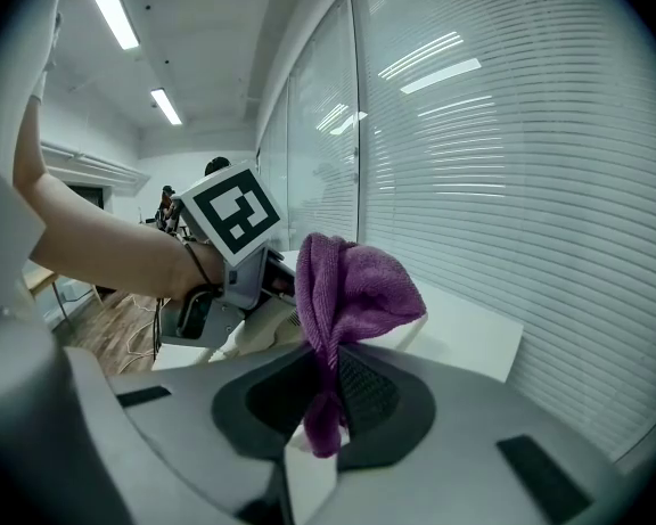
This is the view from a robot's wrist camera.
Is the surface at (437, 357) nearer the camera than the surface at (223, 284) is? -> nope
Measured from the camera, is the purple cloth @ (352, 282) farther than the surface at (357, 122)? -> nope
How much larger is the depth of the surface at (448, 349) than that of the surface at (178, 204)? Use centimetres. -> ~13.5 centimeters
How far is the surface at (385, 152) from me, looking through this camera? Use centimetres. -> ~51.8 centimeters
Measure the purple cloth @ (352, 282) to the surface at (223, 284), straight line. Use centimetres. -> ~9.5 centimeters
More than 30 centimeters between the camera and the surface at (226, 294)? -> nope
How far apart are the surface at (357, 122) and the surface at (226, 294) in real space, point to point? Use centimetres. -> ~76.5 centimeters
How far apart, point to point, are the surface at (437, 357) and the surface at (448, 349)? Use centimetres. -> ~3.0 centimeters
